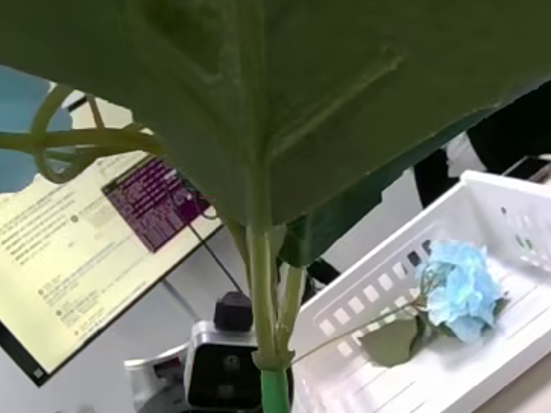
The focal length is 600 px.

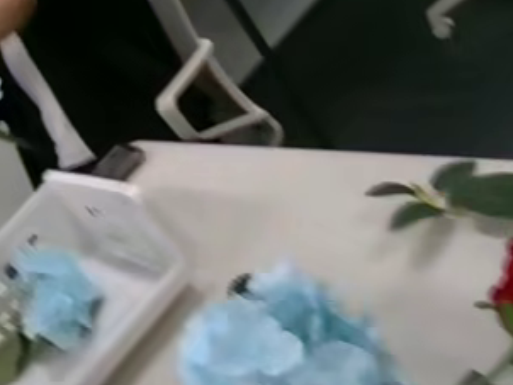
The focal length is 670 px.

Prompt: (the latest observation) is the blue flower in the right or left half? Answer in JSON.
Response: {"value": "left"}

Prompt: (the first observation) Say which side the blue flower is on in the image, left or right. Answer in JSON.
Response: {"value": "right"}

